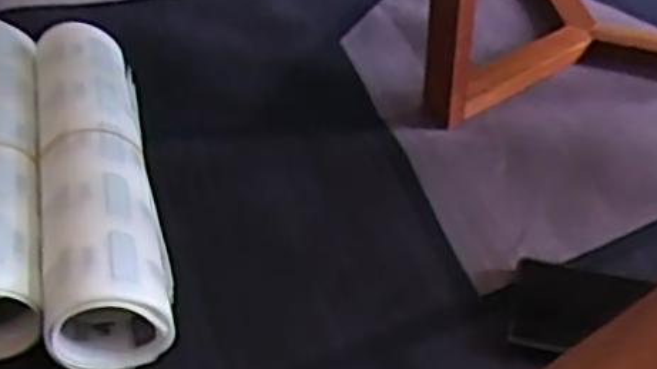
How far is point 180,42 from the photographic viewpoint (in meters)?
0.94

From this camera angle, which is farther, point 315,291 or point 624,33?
point 624,33

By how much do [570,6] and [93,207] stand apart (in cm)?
68.3

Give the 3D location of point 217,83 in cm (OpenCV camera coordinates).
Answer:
(-10.6, -9.7, 86.5)

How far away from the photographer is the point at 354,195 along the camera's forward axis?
69.8 cm

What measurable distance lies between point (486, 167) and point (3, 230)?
36.2 centimetres

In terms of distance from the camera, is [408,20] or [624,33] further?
[408,20]

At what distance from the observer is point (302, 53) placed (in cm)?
93.3

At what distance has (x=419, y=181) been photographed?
0.73 meters

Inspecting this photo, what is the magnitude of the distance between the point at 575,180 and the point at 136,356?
0.35 m

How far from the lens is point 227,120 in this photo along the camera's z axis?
0.80 metres

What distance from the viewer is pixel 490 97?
0.79m

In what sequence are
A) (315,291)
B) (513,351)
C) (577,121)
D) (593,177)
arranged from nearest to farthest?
(513,351) → (315,291) → (593,177) → (577,121)

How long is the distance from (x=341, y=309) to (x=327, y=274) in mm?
36

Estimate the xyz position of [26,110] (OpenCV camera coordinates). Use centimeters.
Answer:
(-25.1, -6.2, 76.1)

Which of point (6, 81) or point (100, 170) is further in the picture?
point (6, 81)

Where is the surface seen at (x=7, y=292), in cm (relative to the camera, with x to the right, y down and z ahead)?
(-19.7, 6.7, 56.4)

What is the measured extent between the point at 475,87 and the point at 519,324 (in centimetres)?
26.3

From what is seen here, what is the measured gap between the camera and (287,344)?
588mm

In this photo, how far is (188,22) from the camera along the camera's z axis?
3.230 ft

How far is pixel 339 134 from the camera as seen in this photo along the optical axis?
774 millimetres

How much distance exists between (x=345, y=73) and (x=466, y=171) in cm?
22.2

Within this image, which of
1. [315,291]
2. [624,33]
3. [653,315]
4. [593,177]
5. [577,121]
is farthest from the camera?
[624,33]
